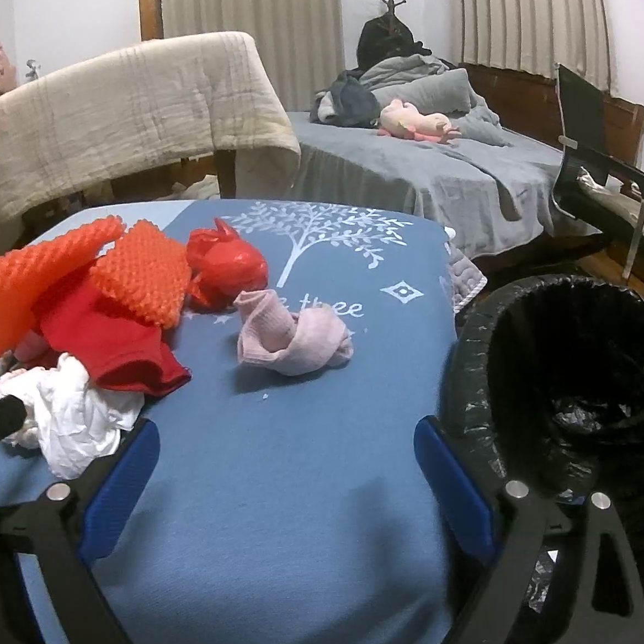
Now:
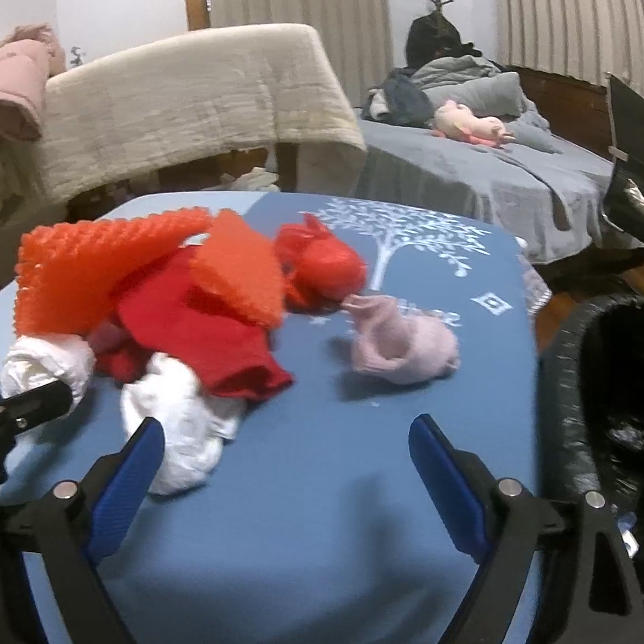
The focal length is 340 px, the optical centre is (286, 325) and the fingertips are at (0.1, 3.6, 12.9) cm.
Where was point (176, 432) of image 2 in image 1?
[70, 421]
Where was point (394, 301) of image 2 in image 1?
[273, 294]
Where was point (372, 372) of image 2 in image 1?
[255, 364]
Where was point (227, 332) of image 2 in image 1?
[126, 333]
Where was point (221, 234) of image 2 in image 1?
[126, 243]
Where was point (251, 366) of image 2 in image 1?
[135, 361]
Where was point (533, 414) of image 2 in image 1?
[437, 401]
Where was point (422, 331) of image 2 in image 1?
[306, 322]
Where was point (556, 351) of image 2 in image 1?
[467, 335]
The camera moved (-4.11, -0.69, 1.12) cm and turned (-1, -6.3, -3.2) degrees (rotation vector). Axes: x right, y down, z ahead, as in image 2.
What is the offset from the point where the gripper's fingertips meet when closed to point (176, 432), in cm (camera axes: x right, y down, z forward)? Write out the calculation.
Same point in image 1: (70, 421)
Lens distortion: too large to triangulate
Depth by eye ~ 12.6 cm
Right of the camera ~ -4.4 cm
Down from the camera ~ 4.3 cm
Offset = (right, down, depth) - fingertips = (-4.4, 4.3, 12.6) - (0.1, 3.6, 12.9) = (-4.5, 0.7, -0.3) cm
Would the fingertips close on that exact spot? maybe
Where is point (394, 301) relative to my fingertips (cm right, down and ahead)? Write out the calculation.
Same point in image 1: (273, 294)
Lens distortion: small
Corrected for the turn = (273, 294) rotated by (1, 6.3, 3.2) degrees = (312, 288)
Shift in x = 312 - 394 = -82 px
Pixels from centre = 312 - 286 = 26 px
Depth = (focal length * move right - pixels from centre * move ahead) / shift = (340 * (-4.11) - 26 * 1.12) / (-82) = (-1397.4 - 29.12) / (-82) = -1426.52 / (-82) = 17.4 cm
Right of the camera ~ 5.7 cm
Down from the camera ~ -1.3 cm
Offset = (right, down, depth) - fingertips = (5.7, -1.3, 17.4) - (0.1, 3.6, 12.9) = (5.6, -4.9, 4.5) cm
Would the fingertips close on that exact spot? no
